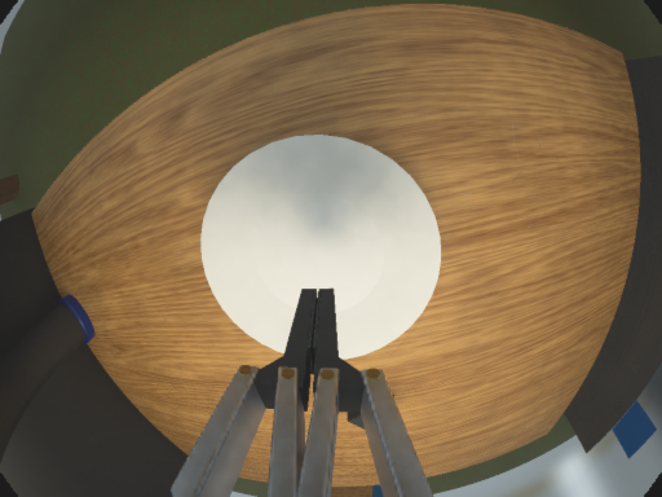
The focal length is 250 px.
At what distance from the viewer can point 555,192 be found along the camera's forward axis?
15.3 centimetres

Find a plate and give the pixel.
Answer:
(321,241)

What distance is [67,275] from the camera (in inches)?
9.13

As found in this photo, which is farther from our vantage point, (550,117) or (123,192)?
(123,192)

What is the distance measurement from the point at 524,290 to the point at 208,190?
29.7cm

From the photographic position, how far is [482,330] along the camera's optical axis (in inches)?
8.09

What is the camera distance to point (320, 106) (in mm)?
151

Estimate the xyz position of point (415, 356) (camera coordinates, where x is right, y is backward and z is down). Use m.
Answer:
(0.084, -0.220, 0.107)

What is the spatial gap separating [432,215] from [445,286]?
0.074 m

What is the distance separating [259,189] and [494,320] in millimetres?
241

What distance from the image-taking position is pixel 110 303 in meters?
0.235

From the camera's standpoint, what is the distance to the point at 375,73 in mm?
139

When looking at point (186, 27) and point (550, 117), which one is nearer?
point (550, 117)

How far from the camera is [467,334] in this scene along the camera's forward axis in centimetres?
20.8

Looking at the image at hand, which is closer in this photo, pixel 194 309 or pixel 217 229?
pixel 217 229

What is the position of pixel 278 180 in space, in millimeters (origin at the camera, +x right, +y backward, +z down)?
(-35, -160, -46)

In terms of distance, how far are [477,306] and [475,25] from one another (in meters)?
0.242

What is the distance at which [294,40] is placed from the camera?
133mm
